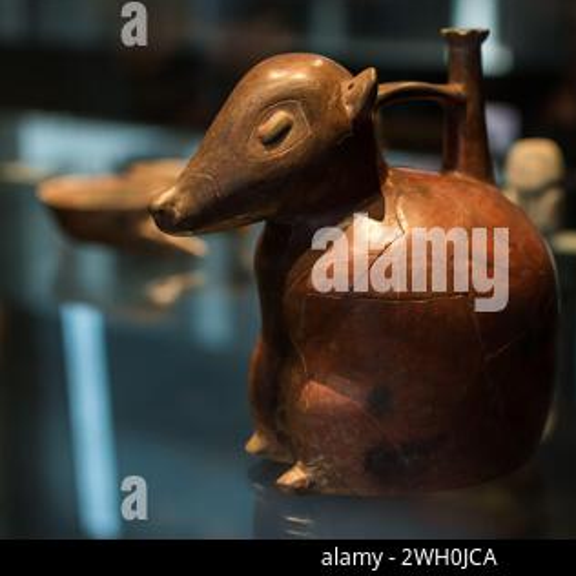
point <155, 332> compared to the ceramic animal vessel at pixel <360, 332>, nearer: the ceramic animal vessel at pixel <360, 332>
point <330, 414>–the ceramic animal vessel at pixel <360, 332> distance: 4 centimeters
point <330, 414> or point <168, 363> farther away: point <168, 363>
